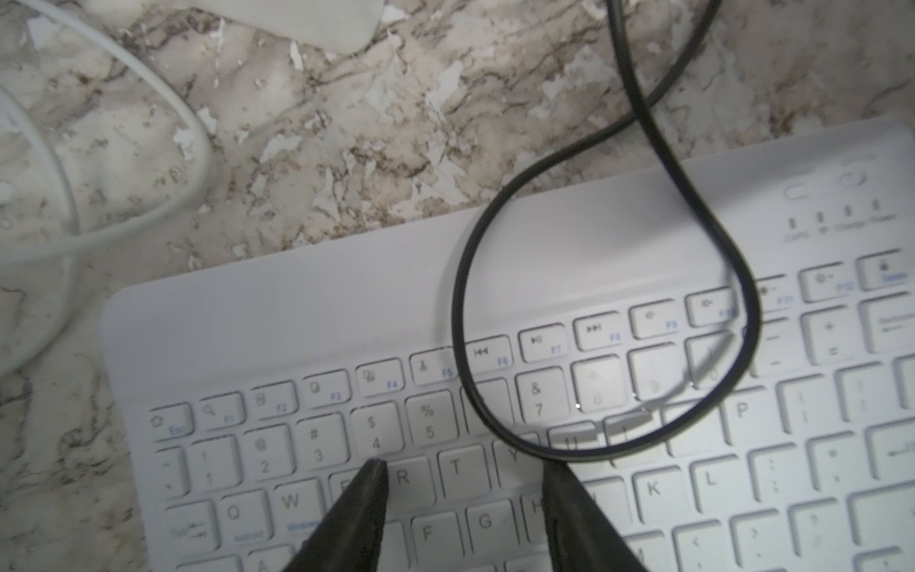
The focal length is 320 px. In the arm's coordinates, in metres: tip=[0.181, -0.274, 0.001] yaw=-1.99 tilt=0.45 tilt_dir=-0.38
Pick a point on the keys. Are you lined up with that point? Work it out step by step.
Keys: at (455, 468)
Where the gripper would land: (462, 472)
Offset right in the picture ≈ -0.002 m
Offset up in the picture ≈ 0.004 m
Picture right, in the arm's axes = (cos(yaw), sin(yaw)) = (cos(-1.99), sin(-1.99)) = (-0.407, -0.913)
Picture up, in the arm's axes = (-sin(yaw), cos(yaw)) = (0.913, -0.407)
Move = offset right × picture right + offset up × picture up = -0.002 × (-0.407, -0.913) + 0.004 × (0.913, -0.407) = (0.004, 0.000) m
Target = tip + move = (0.181, -0.274) + (0.004, 0.000) = (0.185, -0.274) m
Distance to move = √(0.004² + 0.000²) = 0.004 m
Lined up (within 0.02 m)? 0.004 < 0.02, so yes
